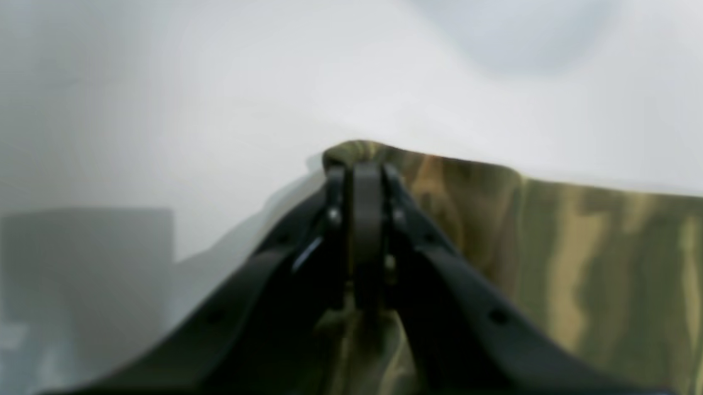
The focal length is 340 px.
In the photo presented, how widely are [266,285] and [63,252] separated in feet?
0.286

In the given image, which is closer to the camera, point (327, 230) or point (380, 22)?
point (327, 230)

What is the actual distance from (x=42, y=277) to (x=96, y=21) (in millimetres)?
87

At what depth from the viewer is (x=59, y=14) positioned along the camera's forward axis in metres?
0.117

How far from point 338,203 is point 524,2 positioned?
0.115 metres

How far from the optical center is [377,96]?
12.7 centimetres

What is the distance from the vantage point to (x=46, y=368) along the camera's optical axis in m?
0.109

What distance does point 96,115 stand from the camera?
0.377ft

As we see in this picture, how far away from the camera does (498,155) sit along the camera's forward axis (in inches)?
5.39

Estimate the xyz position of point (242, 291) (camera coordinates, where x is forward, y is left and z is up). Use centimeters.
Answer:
(6.9, 2.2, -1.9)

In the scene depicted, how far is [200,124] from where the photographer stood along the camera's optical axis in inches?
4.63

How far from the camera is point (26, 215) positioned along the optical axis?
11.2 centimetres

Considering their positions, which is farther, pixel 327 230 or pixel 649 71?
pixel 649 71

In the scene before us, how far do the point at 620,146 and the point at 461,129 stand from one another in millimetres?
73

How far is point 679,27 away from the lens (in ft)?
0.486

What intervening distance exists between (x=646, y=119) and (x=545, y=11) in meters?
0.065

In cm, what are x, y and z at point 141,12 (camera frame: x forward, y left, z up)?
(11.8, 7.1, 6.3)

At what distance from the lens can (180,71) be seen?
0.118 meters

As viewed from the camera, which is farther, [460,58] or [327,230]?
[460,58]

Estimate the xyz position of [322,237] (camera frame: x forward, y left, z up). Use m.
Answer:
(0.089, 0.007, -0.010)
